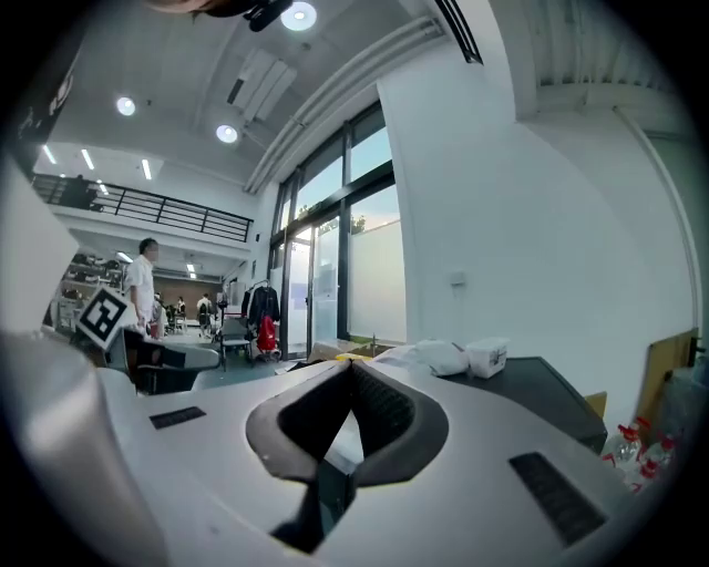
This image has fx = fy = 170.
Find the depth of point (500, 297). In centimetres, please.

80.0 centimetres

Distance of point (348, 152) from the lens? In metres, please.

2.470 metres

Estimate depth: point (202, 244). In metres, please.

3.591 metres

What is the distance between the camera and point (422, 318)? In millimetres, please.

1110 millimetres

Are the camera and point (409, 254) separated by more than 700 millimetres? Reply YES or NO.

YES

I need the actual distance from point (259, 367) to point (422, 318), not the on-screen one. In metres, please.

2.756 metres

